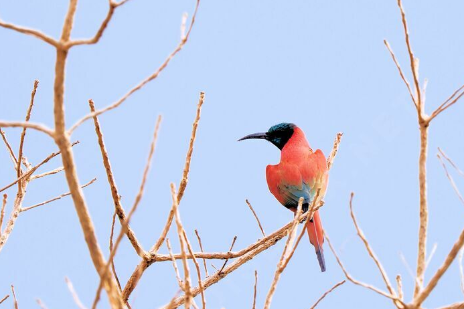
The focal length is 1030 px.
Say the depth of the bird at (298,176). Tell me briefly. Around 1.53 m.
